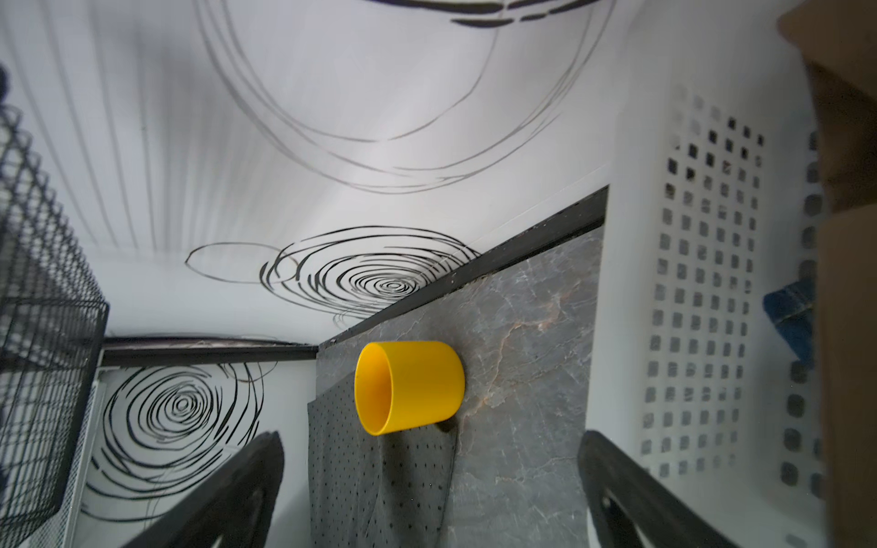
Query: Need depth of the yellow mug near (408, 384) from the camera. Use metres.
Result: The yellow mug near (408, 384) sits about 0.291m away.
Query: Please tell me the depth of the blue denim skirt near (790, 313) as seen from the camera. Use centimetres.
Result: It's about 15.4cm away.
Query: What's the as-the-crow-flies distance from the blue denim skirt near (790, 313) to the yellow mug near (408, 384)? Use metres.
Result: Just about 0.257m.
